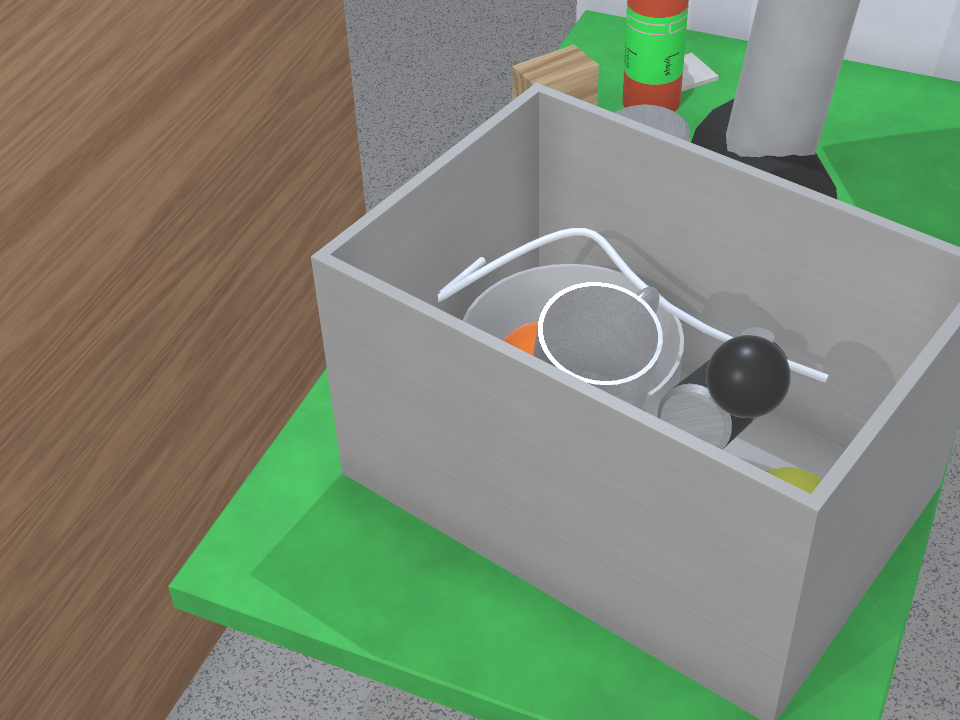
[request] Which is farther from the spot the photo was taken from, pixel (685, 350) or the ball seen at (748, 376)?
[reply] pixel (685, 350)
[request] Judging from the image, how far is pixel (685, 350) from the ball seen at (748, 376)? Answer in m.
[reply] roughly 0.27 m
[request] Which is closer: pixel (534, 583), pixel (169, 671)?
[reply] pixel (534, 583)
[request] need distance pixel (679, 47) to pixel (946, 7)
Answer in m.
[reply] roughly 0.28 m
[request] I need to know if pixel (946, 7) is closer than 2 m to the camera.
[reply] yep
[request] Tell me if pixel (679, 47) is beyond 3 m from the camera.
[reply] nope
